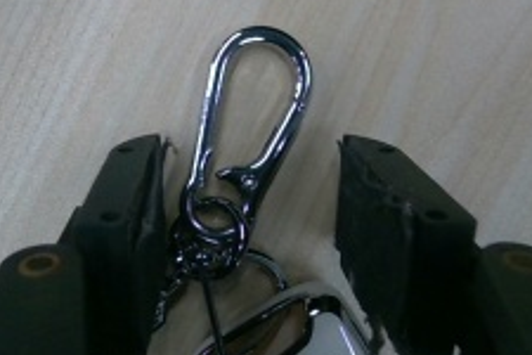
Report the depth value at the silver carabiner clip at (225, 240).
Approx. 4.3 inches
how wide the silver carabiner clip at (225, 240) is?
Approx. 0.7 inches
How big is the silver carabiner clip at (225, 240) along its longest side?
Approx. 2.1 inches
